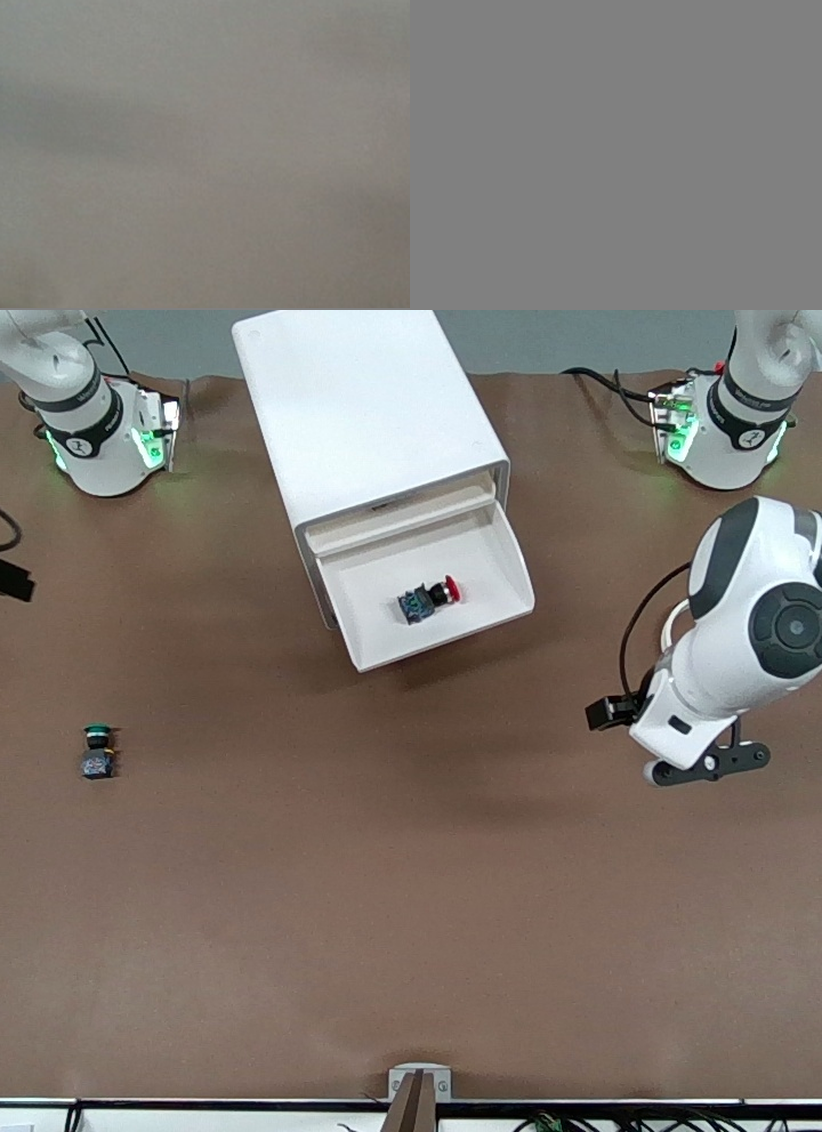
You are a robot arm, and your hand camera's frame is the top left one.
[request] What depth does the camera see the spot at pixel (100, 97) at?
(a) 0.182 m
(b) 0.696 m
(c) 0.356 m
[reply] c
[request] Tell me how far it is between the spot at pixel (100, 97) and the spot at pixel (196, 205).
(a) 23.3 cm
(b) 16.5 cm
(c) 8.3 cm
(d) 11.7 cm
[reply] c
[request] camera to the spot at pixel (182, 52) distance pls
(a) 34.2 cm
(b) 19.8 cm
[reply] a
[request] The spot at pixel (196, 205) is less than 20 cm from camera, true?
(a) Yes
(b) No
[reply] b
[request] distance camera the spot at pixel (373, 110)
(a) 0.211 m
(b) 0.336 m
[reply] b
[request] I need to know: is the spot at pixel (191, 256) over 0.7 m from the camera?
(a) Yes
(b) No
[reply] b
